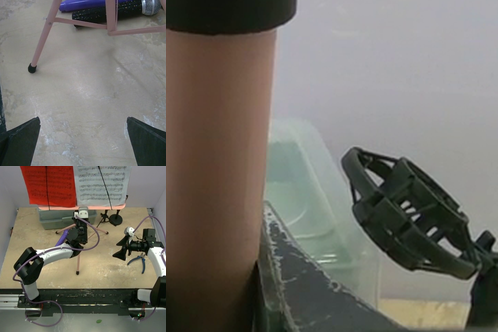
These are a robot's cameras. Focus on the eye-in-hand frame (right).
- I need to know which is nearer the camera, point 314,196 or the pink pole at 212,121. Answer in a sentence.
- Comparing how far point 314,196 and the pink pole at 212,121 are from the camera, the nearer is the pink pole at 212,121.
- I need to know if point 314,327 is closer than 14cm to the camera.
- yep
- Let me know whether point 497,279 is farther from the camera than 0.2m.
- yep
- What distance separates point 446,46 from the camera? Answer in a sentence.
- Point 446,46 has a depth from the camera of 52.3cm.
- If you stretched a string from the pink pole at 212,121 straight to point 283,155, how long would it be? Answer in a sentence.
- The vector from the pink pole at 212,121 to point 283,155 has a length of 38.2cm.
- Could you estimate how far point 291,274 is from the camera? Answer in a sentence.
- Seen from the camera, point 291,274 lies at a depth of 9.4cm.
